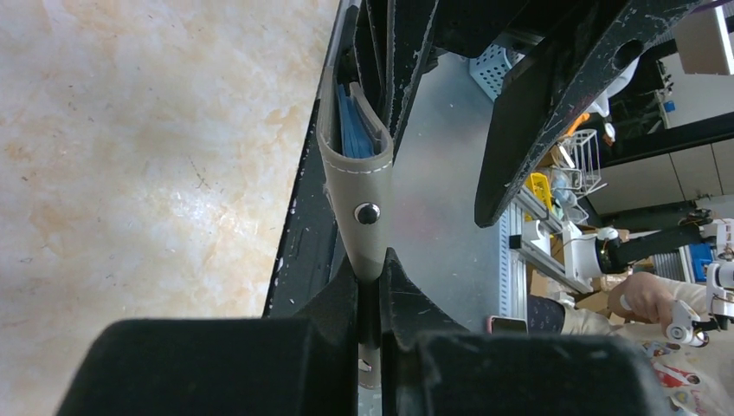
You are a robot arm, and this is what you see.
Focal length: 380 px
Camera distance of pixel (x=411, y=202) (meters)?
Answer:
0.552 m
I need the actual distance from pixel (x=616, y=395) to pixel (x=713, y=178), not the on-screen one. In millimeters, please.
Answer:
5341 mm
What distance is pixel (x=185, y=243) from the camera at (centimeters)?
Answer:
31.3 cm
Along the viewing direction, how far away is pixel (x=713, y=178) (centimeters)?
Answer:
394.7 cm
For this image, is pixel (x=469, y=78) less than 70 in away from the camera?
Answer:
yep
